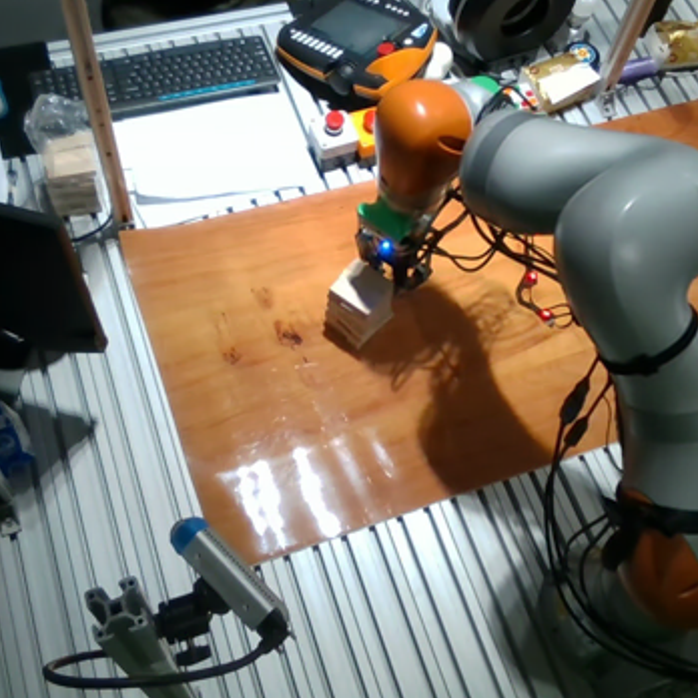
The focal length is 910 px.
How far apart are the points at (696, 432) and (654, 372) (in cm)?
7.9
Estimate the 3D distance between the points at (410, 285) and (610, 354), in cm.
57.8
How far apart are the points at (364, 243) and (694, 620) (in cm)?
76.0
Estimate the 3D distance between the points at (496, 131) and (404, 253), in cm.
38.4
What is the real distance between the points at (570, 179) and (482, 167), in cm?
10.2
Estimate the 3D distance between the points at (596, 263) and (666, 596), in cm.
37.0
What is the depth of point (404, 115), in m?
1.123
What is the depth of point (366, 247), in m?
1.458
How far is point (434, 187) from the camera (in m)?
1.210
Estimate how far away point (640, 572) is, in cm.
96.1
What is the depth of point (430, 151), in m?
1.137
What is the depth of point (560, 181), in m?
0.971
